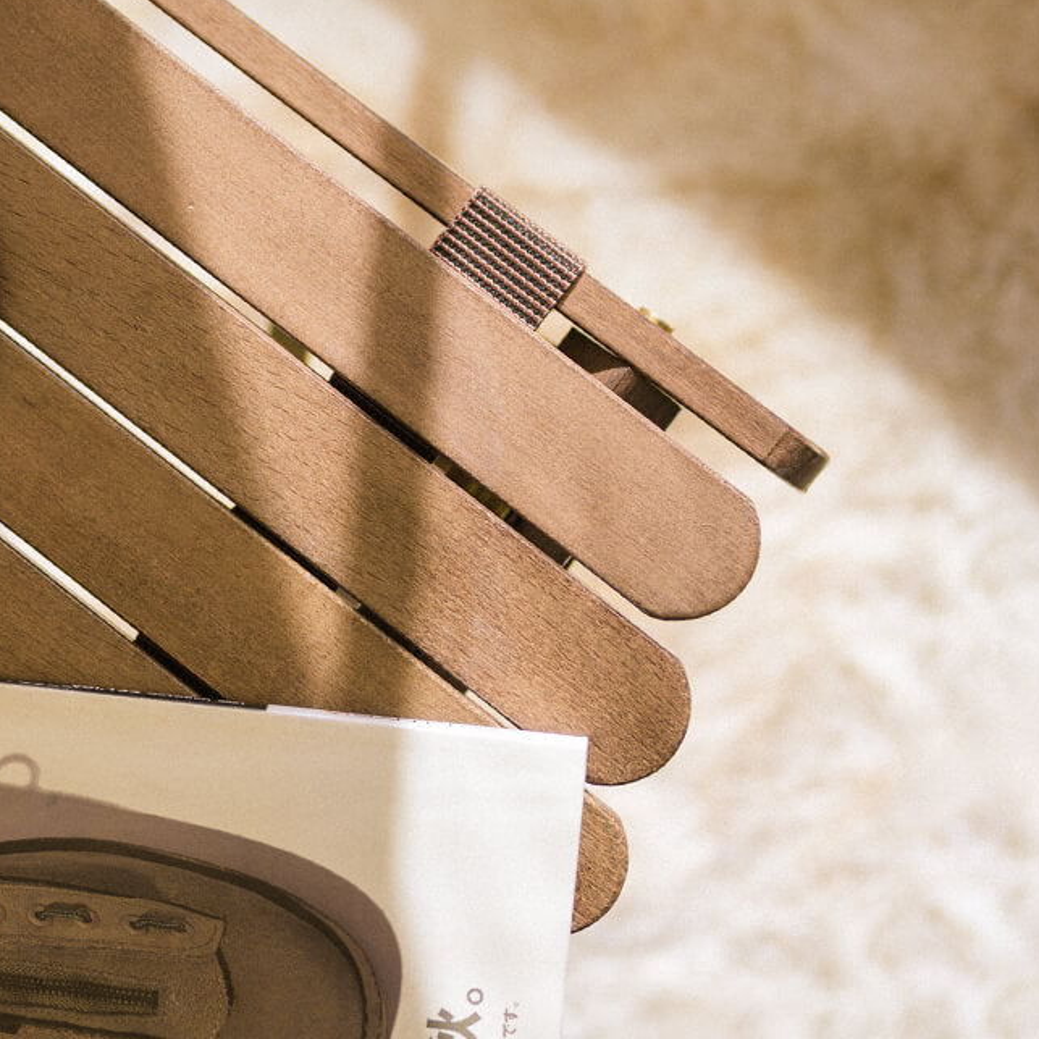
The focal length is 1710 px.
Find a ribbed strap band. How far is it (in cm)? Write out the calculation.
Position in the image: (509, 257)
Opposite edges: (456, 217), (563, 298)
Size in the image = √((563 − 456)² + (298 − 217)²) = 134 px
True size ≈ 3.8 cm
Depth = focal length × true size ÷ size in the image = 1710 × 3.8 ÷ 134 = 48.5 cm
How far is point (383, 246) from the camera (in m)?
0.484
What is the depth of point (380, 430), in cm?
47.8
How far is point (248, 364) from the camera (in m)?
0.477
